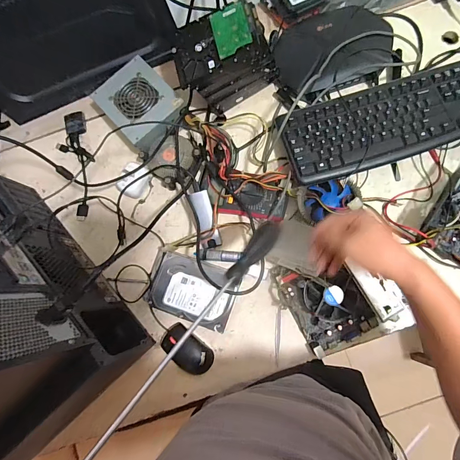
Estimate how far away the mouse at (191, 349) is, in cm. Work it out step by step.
Edge pixels: (165, 332), (209, 369)
True span: about 10.2 cm
Span in the image = sqrt((209 - 165)^2 + (369 - 332)^2) = 57 px
Focal length: about 320 px
Distance from the camera = focal length * true span / span in the image = 320 * 10.2 / 57 = 57.3 cm
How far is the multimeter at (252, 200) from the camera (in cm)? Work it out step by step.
Edge pixels: (207, 190), (287, 206)
True span: about 15.3 cm
Span in the image = sqrt((287 - 207)^2 + (206 - 190)^2) = 82 px
Distance from the camera = focal length * true span / span in the image = 320 * 15.3 / 82 = 59.7 cm
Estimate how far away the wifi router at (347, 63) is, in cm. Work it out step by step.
Edge pixels: (275, 64), (392, 30)
True span: about 24.2 cm
Span in the image = sqrt((392 - 275)^2 + (64 - 30)^2) = 122 px
Distance from the camera = focal length * true span / span in the image = 320 * 24.2 / 122 = 63.5 cm
